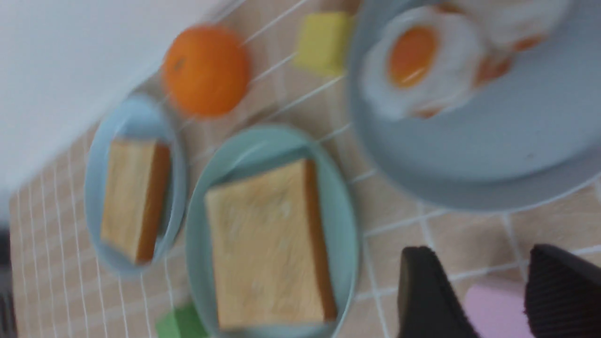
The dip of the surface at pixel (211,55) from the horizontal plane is 67 degrees.
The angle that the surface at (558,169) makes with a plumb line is 51 degrees.
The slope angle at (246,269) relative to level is 2 degrees.
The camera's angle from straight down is 40 degrees.
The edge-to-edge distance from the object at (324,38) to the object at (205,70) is 82 millimeters.
